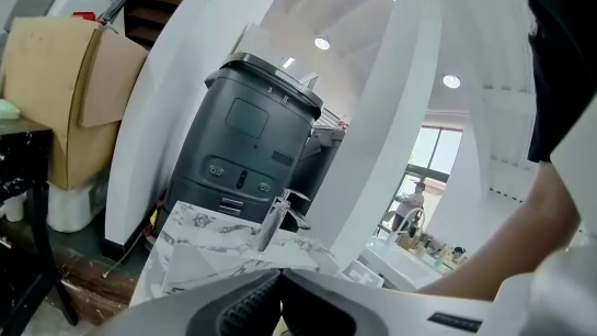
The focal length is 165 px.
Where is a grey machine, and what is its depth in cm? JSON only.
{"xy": [252, 141], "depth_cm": 68.3}
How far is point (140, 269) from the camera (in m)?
0.576
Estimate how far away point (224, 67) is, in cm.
59.1
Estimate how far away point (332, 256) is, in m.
0.468
